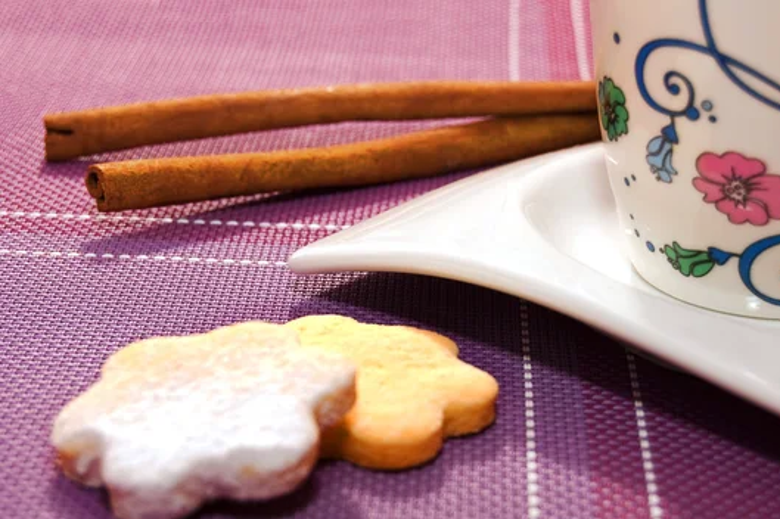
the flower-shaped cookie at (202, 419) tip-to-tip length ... 4.7 cm.
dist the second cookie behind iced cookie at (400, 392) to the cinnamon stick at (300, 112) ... 11.9 cm.
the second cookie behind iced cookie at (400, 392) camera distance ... 24.7 cm.
